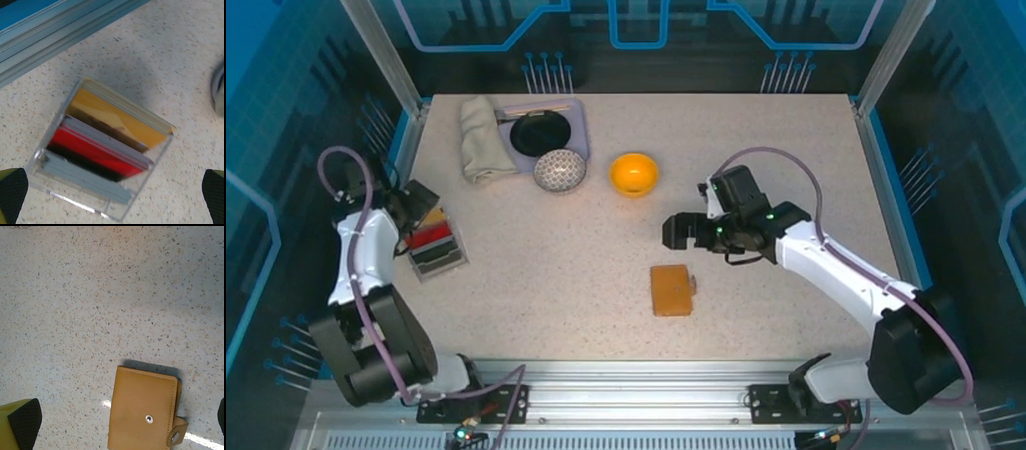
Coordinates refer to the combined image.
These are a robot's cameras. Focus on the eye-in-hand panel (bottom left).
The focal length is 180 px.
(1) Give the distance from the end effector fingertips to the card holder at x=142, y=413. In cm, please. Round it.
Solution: 12 centimetres
